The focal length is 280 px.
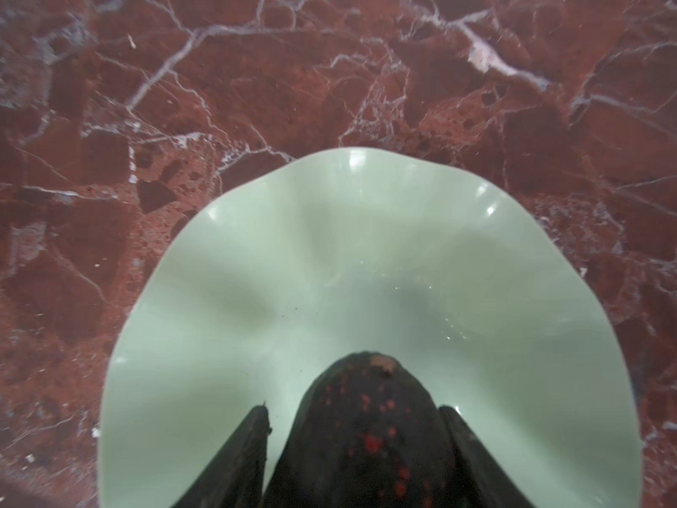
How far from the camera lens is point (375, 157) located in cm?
14.1

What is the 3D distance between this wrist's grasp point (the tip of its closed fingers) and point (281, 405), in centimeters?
9.7

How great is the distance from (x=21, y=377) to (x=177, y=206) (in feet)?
0.468

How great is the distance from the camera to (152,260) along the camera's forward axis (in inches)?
8.04

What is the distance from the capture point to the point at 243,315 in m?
0.167

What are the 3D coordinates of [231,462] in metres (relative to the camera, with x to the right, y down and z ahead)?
(-0.025, 0.047, 0.070)

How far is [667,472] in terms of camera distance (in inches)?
6.43

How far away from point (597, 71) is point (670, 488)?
10.45 inches

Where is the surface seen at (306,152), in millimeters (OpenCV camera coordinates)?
(-23, -70, 212)

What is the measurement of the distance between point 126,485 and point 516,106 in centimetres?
30.8

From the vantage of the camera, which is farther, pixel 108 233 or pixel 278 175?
pixel 108 233

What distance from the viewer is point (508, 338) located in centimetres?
14.9

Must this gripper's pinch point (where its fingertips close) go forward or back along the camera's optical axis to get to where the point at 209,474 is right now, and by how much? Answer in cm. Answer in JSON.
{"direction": "back", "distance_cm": 2.8}

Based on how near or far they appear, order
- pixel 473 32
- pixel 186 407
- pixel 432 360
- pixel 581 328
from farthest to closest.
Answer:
pixel 473 32
pixel 432 360
pixel 186 407
pixel 581 328

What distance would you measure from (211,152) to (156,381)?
14.9cm

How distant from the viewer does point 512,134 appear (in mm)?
206

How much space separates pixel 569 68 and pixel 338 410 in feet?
0.931

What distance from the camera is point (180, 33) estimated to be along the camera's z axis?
23.7 centimetres

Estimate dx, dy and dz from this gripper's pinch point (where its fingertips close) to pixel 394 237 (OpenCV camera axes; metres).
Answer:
(0.030, -0.059, 0.070)

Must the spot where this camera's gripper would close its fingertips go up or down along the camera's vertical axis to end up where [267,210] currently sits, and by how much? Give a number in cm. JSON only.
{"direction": "up", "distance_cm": 7.1}

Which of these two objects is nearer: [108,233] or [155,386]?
[155,386]

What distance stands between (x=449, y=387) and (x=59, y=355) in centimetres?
25.4

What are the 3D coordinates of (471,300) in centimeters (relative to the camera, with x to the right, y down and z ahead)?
(7.6, 2.5, 16.0)

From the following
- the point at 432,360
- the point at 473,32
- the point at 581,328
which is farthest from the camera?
the point at 473,32

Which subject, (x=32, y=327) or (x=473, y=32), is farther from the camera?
(x=473, y=32)

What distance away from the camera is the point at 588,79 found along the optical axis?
211mm

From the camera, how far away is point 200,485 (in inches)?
2.50
